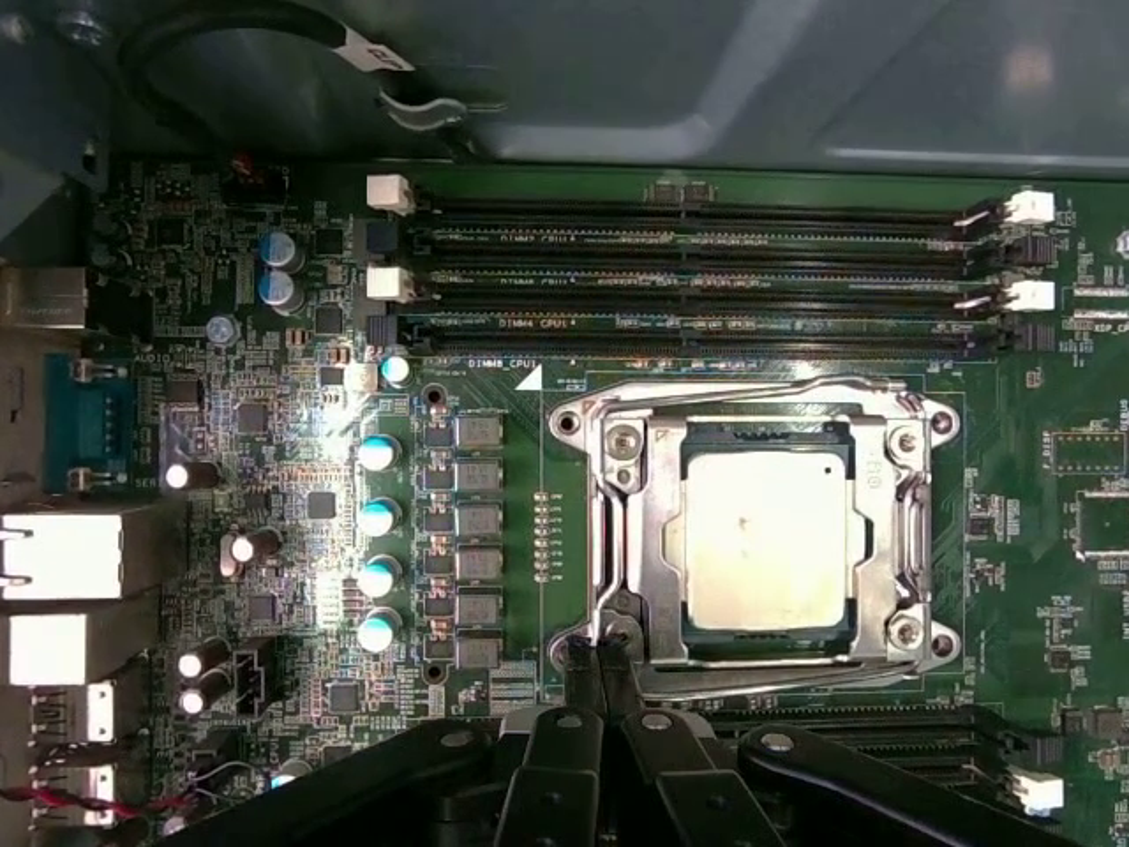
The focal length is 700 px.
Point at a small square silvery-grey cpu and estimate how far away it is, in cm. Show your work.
Position in the image: (764, 539)
Opposite edges: (762, 451), (766, 631)
Apparent size = √((766 − 762)² + (631 − 451)²) = 180 px
Real size ≈ 4.3 cm
Depth = focal length × real size / apparent size = 700 × 4.3 / 180 = 16.7 cm
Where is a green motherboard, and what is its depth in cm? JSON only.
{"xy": [320, 443], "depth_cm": 16.9}
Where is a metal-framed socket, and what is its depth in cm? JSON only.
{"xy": [609, 532], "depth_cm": 16.9}
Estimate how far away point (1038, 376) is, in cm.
18.0
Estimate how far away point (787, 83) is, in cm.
13.7
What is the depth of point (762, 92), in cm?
14.1
